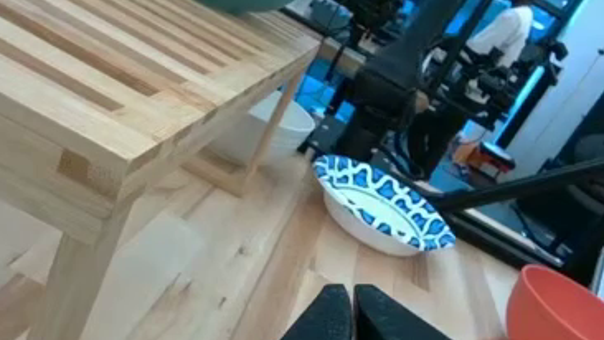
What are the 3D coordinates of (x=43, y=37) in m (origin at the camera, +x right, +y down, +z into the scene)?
(-0.083, -0.042, 0.174)

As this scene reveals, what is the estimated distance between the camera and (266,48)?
34.4 cm

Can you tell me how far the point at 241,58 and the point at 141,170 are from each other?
160 mm

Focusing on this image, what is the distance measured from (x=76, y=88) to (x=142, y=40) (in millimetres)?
79

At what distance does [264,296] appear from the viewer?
41.6 centimetres

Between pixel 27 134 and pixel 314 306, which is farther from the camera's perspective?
pixel 27 134

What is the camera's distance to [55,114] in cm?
12.8

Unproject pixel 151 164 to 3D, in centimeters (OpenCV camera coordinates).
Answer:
(-4.0, -0.1, 14.4)

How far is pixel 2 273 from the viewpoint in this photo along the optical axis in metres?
0.31

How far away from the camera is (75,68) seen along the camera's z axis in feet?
0.53

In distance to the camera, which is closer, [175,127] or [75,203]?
[75,203]

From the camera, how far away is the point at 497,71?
3188 millimetres

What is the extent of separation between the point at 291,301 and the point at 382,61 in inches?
16.17

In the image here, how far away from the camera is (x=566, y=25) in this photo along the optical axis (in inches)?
225.69

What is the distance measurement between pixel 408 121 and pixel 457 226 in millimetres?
184

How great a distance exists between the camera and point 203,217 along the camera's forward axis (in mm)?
478

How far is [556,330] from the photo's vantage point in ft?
1.54

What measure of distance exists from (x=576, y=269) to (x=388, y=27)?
1707 millimetres

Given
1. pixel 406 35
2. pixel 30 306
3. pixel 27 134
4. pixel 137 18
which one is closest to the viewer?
pixel 27 134

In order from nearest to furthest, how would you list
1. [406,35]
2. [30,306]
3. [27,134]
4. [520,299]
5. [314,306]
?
1. [314,306]
2. [27,134]
3. [30,306]
4. [520,299]
5. [406,35]

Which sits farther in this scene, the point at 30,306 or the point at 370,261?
the point at 370,261

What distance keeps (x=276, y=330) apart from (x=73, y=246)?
0.27m

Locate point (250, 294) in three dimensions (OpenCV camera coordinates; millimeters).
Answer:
(-41, 97, 408)
